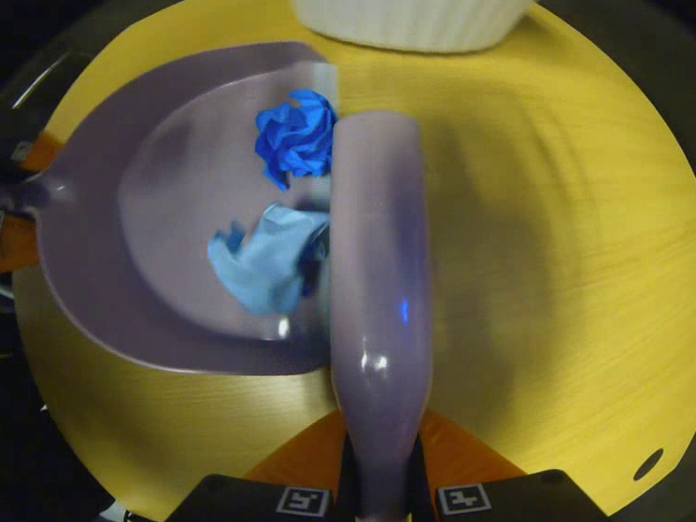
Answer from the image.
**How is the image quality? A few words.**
Slightly blurry and grainy.

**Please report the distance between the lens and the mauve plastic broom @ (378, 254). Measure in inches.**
3.6 inches

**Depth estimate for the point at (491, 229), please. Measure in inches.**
6.5 inches

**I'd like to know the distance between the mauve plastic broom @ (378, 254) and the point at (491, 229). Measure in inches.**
4.3 inches

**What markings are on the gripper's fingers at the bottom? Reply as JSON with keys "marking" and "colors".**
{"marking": "square fiducial tags", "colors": ["black", "white"]}

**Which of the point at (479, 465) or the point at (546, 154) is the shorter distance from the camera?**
The point at (479, 465)

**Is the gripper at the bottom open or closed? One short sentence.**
The gripper is closed around a purple handle.

